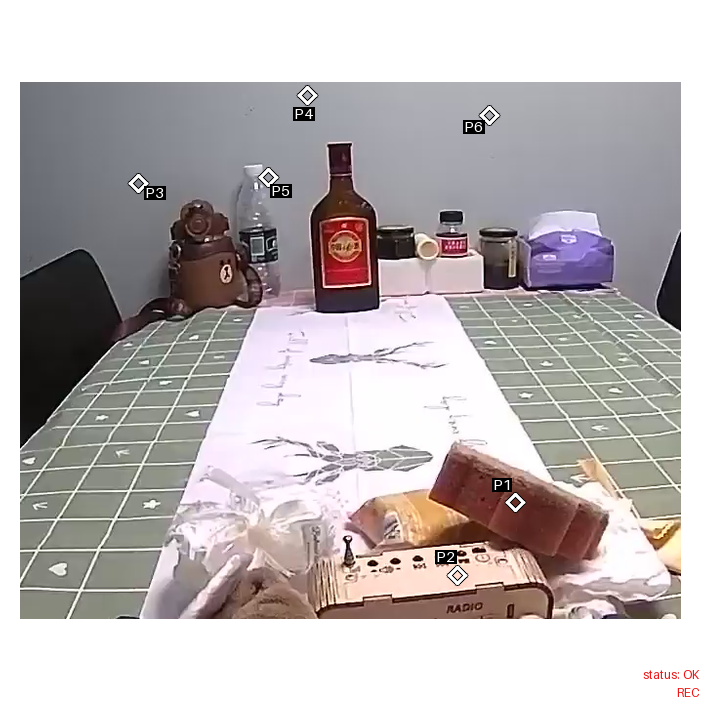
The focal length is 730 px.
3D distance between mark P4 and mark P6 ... 0.308 m
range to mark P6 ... 1.196 m
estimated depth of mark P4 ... 1.177 m
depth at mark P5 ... 1.212 m
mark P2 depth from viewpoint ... 0.326 m
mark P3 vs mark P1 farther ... mark P3
